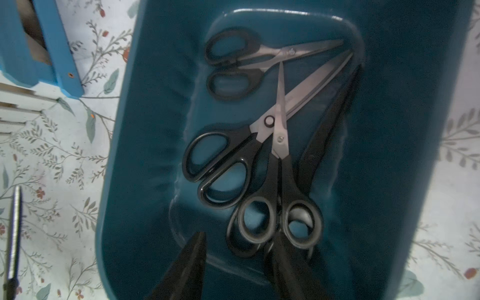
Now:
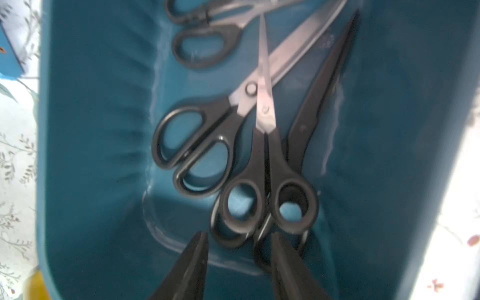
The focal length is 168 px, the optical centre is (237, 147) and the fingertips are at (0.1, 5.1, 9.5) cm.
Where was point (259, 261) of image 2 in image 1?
[268, 274]
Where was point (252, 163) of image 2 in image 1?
[267, 183]
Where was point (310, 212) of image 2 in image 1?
[316, 230]
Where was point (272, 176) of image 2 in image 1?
[284, 196]
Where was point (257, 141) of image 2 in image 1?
[272, 165]
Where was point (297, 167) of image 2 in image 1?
[305, 190]
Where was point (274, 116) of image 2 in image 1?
[287, 145]
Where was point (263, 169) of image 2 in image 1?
[276, 189]
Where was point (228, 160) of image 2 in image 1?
[246, 179]
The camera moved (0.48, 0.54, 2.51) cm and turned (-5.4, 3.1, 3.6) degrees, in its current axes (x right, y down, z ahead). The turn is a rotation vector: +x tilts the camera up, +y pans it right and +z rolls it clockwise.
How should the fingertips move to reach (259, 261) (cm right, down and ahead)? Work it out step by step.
In image 1: (268, 274)
Lens distortion: small
Corrected for the turn = (268, 274) rotated by (5.4, -3.1, -3.6) degrees = (264, 248)
Shift in y = 248 - 261 = -13 px
Pixels from centre = 248 - 147 = 101 px
Depth = (focal length * move down - pixels from centre * move ahead) / shift = (168 * 0.54 - 101 * 2.51) / (-13) = (90.72 - 253.51) / (-13) = -162.79 / (-13) = 12.5 cm
Right of the camera ~ 1.6 cm
Down from the camera ~ 7.9 cm
From the fingertips = (right, down, depth) - fingertips = (1.6, 7.9, 12.5) - (0.1, 5.1, 9.5) = (1.5, 2.8, 3.0) cm
Would closing now pinch that exact spot? no
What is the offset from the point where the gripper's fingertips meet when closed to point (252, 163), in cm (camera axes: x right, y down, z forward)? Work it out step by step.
In image 1: (267, 183)
Lens distortion: small
Corrected for the turn = (267, 183) rotated by (5.4, -3.1, -3.6) degrees = (259, 165)
Shift in x = 259 - 252 = 7 px, too small to triangulate
Estimated depth ~ 11.7 cm
Right of the camera = (x - centre x) * depth / focal length = (252 - 237) * 11.7 / 168 = 1.0 cm
Down from the camera = (y - centre y) * depth / focal length = (163 - 147) * 11.7 / 168 = 1.1 cm
From the fingertips = (right, down, depth) - fingertips = (1.0, 1.1, 11.7) - (0.1, 5.1, 9.5) = (0.9, -4.0, 2.2) cm
Would closing now pinch that exact spot? no
